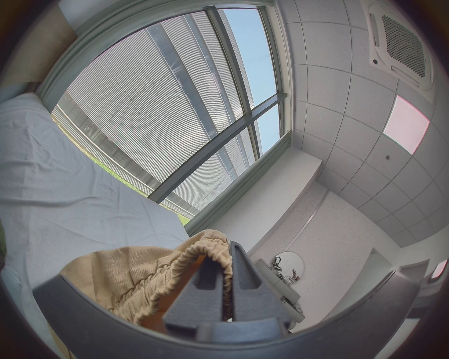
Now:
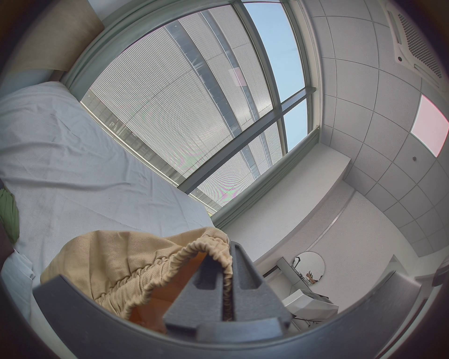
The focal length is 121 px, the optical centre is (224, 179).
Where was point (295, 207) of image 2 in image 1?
[269, 210]
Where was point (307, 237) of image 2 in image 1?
[284, 237]
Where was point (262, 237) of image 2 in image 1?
[238, 241]
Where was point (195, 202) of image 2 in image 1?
[167, 210]
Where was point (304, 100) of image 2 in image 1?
[276, 106]
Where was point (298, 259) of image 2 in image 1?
[279, 259]
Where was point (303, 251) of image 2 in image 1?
[281, 252]
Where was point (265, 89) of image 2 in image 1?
[237, 96]
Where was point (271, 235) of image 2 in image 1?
[247, 239]
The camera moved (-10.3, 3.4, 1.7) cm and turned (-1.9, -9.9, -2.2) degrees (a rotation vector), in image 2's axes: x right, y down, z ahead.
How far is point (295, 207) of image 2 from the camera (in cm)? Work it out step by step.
Same point in image 1: (269, 210)
Lens distortion: too large to triangulate
Depth by eye ≈ 175.4 cm
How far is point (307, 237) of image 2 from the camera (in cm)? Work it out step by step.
Same point in image 1: (284, 237)
Lens distortion: too large to triangulate
Depth by eye ≈ 194.5 cm
